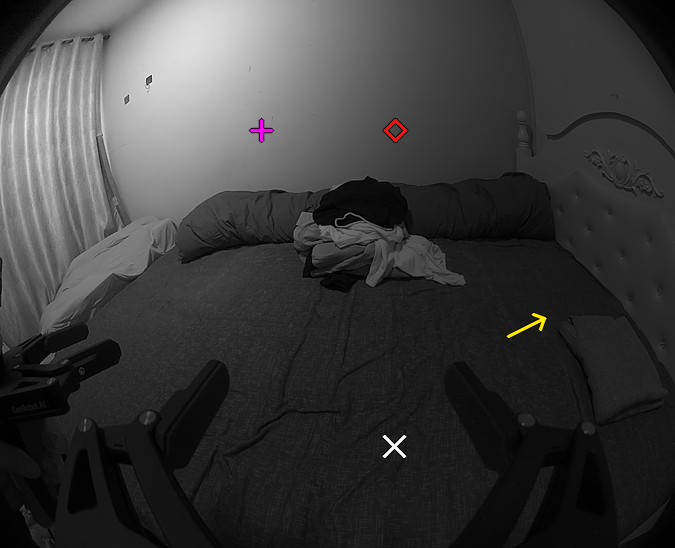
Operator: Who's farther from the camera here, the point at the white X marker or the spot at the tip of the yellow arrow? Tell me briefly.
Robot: The spot at the tip of the yellow arrow sits farther back.
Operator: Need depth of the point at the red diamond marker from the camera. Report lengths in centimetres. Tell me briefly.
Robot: Close to 108.3 centimetres.
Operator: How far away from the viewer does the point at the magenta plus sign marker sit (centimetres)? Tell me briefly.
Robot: Approximately 115.8 centimetres.
